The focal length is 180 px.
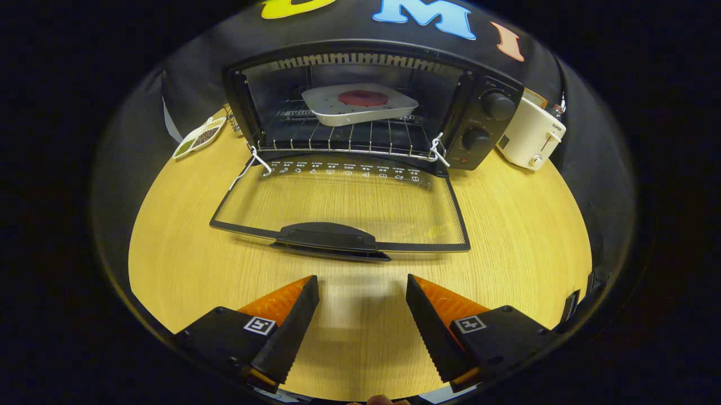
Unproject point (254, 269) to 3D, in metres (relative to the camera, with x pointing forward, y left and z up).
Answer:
(0.143, 0.109, -0.073)

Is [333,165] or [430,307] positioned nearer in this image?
[430,307]

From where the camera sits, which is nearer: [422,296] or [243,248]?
[422,296]

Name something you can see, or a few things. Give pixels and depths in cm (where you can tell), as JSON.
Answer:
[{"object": "black toaster oven", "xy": [479, 121], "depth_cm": 15.2}, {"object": "white toaster", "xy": [529, 138]}, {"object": "wire rack", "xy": [348, 140]}, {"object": "white tray", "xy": [360, 104]}, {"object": "door handle", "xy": [326, 235], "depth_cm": 14.9}, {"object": "wooden table", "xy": [519, 235]}]

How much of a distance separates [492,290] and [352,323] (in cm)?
15.6

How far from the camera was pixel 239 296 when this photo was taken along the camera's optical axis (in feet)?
0.395

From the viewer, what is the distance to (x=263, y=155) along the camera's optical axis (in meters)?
0.207

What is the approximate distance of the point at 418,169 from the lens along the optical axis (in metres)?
0.215

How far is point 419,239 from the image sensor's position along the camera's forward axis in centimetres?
16.4

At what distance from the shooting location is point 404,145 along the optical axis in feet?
0.672

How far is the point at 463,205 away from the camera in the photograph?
21.3 centimetres

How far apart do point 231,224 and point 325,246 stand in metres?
0.104

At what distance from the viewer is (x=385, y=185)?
8.09 inches

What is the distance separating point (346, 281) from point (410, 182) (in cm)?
14.5

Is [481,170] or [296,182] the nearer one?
[296,182]

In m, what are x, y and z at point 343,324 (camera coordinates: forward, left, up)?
(0.124, 0.019, -0.121)

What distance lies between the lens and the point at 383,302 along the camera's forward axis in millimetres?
141

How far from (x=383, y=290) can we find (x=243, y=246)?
0.153m
